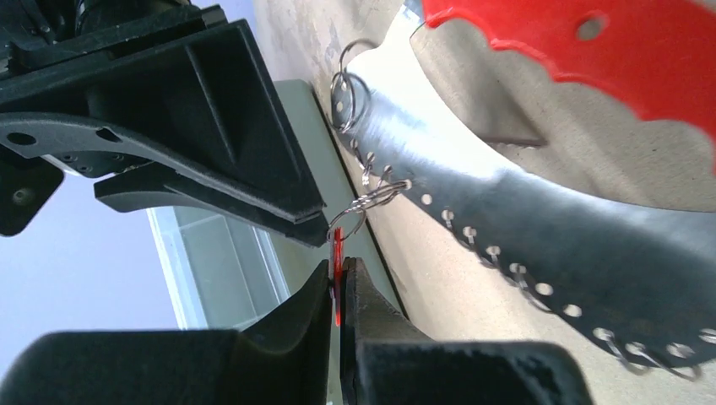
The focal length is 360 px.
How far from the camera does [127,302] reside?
62.9 cm

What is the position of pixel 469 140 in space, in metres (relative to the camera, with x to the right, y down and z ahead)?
(0.056, -0.035, 0.192)

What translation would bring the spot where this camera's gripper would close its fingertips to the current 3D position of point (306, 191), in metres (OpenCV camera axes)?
(-0.012, -0.029, -0.018)

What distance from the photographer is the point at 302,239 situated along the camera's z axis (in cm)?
15.9

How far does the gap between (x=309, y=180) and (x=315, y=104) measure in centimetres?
33.7

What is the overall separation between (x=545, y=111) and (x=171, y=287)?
13.82 inches

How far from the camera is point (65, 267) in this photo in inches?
23.88

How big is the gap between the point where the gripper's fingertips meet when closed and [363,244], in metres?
0.25

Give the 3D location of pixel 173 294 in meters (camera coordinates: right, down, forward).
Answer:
(-0.185, 0.086, 0.349)

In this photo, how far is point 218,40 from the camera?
139 millimetres

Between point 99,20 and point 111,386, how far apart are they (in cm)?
19.0

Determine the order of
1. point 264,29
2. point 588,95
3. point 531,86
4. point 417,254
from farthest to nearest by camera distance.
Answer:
1. point 264,29
2. point 417,254
3. point 531,86
4. point 588,95

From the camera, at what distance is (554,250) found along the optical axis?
0.16m

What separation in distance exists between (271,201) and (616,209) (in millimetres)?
124

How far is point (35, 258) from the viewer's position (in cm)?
59.4

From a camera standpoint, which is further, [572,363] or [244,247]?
[244,247]

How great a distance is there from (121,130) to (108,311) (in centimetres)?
63.6

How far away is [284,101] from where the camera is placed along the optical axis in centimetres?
43.0

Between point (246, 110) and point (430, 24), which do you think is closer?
point (246, 110)

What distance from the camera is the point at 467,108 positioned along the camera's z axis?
18.9 cm

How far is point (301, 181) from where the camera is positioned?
0.431ft

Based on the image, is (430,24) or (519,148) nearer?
(519,148)

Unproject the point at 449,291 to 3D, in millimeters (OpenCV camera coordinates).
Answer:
(65, 66, 276)

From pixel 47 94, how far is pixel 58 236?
2.136ft

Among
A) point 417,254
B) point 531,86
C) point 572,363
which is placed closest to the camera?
point 572,363

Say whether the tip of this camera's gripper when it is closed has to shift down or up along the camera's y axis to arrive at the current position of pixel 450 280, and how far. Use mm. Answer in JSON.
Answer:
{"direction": "down", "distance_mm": 31}

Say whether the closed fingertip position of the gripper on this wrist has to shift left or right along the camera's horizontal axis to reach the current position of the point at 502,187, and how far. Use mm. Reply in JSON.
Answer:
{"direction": "right", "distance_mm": 76}
